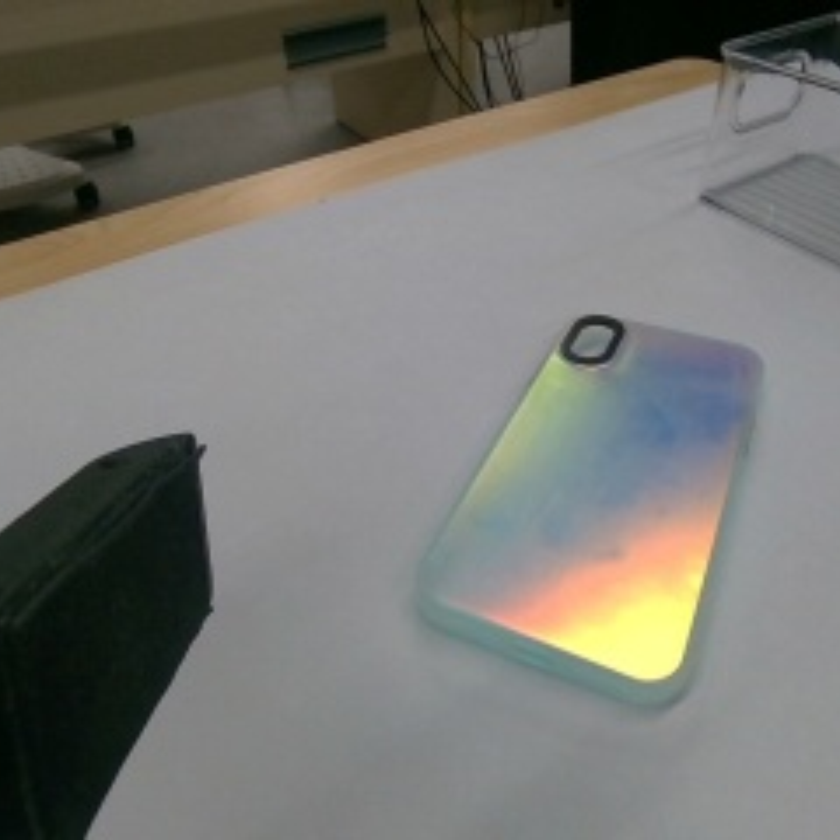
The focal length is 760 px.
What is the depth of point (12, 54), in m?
1.131
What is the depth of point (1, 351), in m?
0.297
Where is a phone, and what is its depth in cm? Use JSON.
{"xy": [603, 509], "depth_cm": 23.1}
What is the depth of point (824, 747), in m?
0.177
